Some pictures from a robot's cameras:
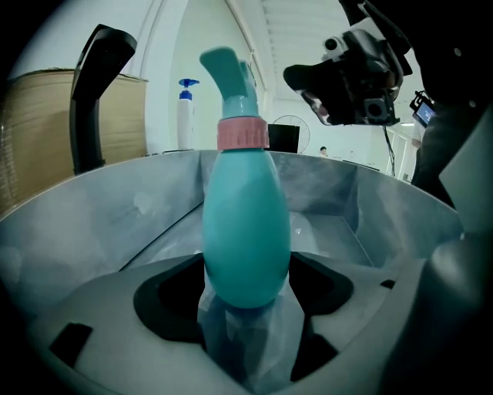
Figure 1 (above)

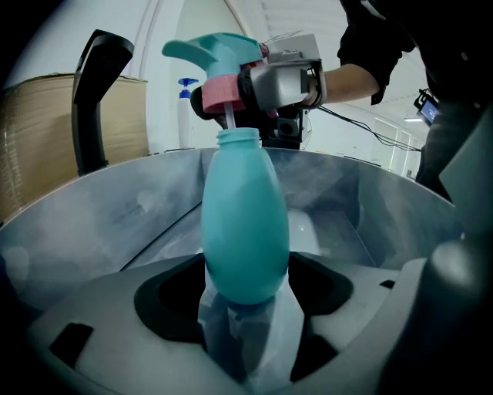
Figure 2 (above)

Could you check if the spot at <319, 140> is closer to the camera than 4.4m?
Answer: Yes
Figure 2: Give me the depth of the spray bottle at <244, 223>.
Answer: It's roughly 0.057m from the lens.
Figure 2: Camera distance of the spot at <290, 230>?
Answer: About 0.195m from the camera.
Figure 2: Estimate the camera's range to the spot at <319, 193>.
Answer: Looks like 0.231m.
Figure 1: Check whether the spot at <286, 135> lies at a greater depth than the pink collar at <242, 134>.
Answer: Yes
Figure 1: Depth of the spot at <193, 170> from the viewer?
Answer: The depth is 0.240m.
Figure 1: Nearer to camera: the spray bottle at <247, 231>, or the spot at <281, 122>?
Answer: The spray bottle at <247, 231> is closer.
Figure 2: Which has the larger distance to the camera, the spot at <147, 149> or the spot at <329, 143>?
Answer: My answer is the spot at <329, 143>.
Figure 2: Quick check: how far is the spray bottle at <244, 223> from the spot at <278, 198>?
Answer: The distance is about 0.024m.
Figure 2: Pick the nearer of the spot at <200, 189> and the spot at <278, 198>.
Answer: The spot at <278, 198> is closest.
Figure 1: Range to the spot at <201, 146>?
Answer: The spot at <201, 146> sits about 0.717m away.
